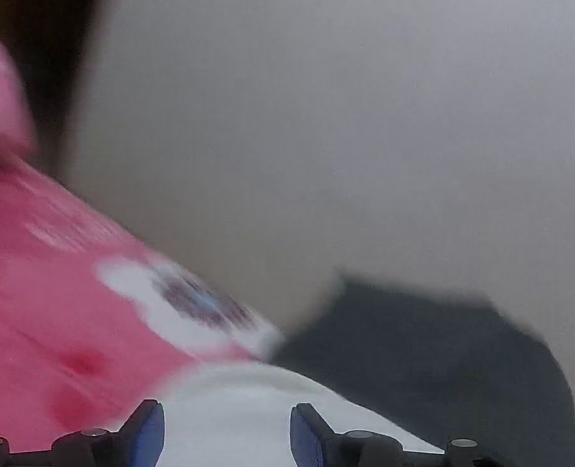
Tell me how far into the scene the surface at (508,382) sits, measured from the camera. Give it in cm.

30.5 centimeters

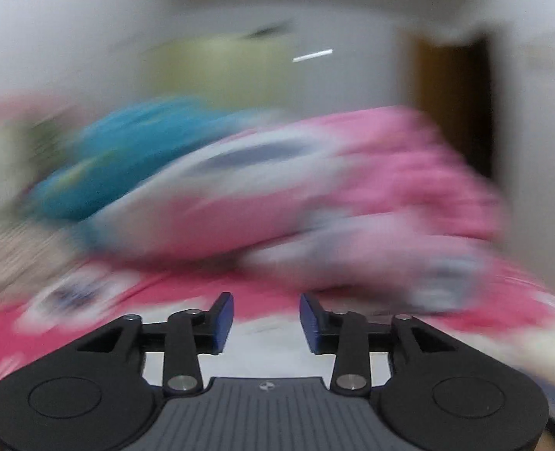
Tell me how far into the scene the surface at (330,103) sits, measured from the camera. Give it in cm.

220.7 centimeters

